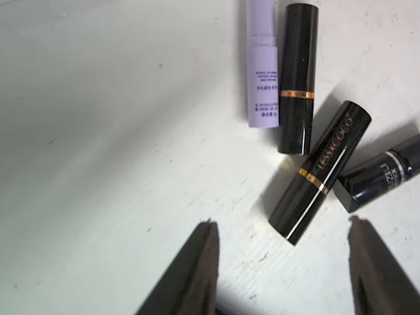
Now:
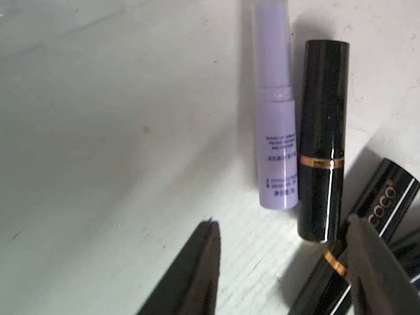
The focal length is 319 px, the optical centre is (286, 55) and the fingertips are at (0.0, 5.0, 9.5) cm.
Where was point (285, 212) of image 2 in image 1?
[269, 134]
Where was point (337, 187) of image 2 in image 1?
[309, 114]
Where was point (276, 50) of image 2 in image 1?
[264, 8]
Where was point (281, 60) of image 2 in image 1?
[267, 15]
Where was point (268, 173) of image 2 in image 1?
[257, 99]
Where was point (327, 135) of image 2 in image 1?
[302, 73]
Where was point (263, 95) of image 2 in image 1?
[253, 41]
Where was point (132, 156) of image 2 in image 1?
[149, 86]
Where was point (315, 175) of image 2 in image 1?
[292, 104]
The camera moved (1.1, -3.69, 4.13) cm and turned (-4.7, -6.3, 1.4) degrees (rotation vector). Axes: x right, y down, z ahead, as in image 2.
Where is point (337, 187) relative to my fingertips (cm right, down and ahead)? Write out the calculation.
In image 1: (309, 114)
Lens distortion: small
Corrected for the turn = (309, 114) rotated by (4.7, 6.3, -1.4) degrees = (345, 87)
Disparity in y = 87 - 187 = -100 px
Pixels from centre = 87 - 55 = 32 px
Depth = (focal length * move down - pixels from centre * move ahead) / disparity = (319 * (-3.69) - 32 * 4.13) / (-100) = (-1177.11 - 132.16) / (-100) = -1309.27 / (-100) = 13.1 cm
Right of the camera: about 2.1 cm
Down from the camera: about 5.1 cm
From the fingertips = (right, down, depth) - fingertips = (2.1, 5.1, 13.1) - (0.0, 5.0, 9.5) = (2.1, 0.1, 3.6) cm
Between the fingers? no
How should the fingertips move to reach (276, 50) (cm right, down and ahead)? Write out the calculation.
In image 1: (264, 8)
Lens distortion: small
Corrected for the turn = (264, 8) rotated by (4.7, 6.3, -1.4) degrees = (298, -19)
Disparity in y = -19 - 50 = -69 px
Pixels from centre = -19 - 55 = -74 px
Depth = (focal length * move down - pixels from centre * move ahead) / disparity = (319 * (-3.69) - (-74) * 4.13) / (-69) = (-1177.11 - (-305.62)) / (-69) = -871.49 / (-69) = 12.6 cm
Right of the camera = (x - centre x) * depth / focal length = (276 - 286) * 12.6 / 319 = -0.4 cm
Down from the camera = (y - centre y) * depth / focal length = (50 - 55) * 12.6 / 319 = -0.2 cm
From the fingertips = (right, down, depth) - fingertips = (-0.4, -0.2, 12.6) - (0.0, 5.0, 9.5) = (-0.4, -5.2, 3.1) cm
Between the fingers? no
